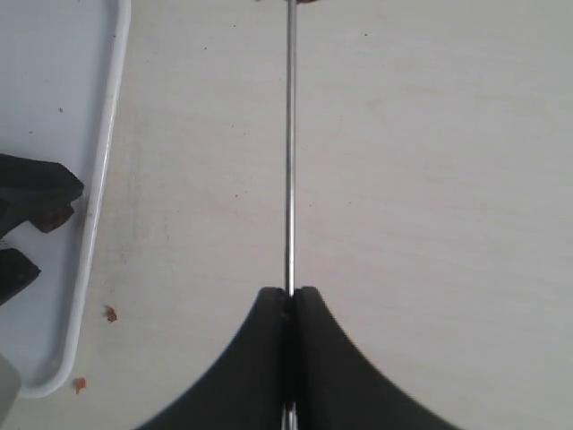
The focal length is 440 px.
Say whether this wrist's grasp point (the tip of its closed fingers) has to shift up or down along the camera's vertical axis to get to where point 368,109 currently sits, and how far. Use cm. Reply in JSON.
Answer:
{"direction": "up", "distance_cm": 7.9}

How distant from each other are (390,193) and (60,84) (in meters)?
0.205

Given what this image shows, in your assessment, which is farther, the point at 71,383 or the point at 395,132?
the point at 71,383

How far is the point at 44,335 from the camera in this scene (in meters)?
0.271

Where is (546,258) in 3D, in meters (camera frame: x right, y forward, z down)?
(0.124, 0.212, 0.029)

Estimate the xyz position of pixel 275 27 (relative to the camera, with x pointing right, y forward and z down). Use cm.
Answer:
(-0.5, 24.1, -9.2)

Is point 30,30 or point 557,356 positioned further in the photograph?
point 30,30

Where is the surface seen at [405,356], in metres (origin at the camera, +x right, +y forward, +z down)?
(0.061, 0.226, 0.081)

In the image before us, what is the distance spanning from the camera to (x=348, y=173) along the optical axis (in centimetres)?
23.2

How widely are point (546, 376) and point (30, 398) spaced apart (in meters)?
0.291

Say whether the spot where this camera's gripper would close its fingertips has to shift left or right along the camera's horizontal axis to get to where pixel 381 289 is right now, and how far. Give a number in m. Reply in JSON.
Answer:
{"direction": "right", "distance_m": 0.048}

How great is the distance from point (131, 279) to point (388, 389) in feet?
0.712

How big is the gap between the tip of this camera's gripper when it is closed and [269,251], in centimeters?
12.2

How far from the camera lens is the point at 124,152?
0.856 feet

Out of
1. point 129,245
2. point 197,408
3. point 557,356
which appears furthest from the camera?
point 129,245

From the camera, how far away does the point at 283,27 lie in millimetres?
240

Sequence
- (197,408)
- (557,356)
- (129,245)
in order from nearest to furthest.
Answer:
(197,408) → (557,356) → (129,245)

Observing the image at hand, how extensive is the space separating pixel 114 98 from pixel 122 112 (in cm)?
1.1

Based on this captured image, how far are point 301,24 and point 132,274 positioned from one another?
0.560ft

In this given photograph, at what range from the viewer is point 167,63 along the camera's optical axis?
25.5 cm

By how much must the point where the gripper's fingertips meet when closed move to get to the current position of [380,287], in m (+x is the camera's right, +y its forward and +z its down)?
(0.048, 0.108, 0.013)

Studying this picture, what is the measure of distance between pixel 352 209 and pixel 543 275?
3.75 inches

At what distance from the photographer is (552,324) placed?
212 mm

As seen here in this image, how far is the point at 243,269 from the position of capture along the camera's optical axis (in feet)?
0.803

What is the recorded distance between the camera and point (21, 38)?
0.903ft

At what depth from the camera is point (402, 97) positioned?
22.6 centimetres
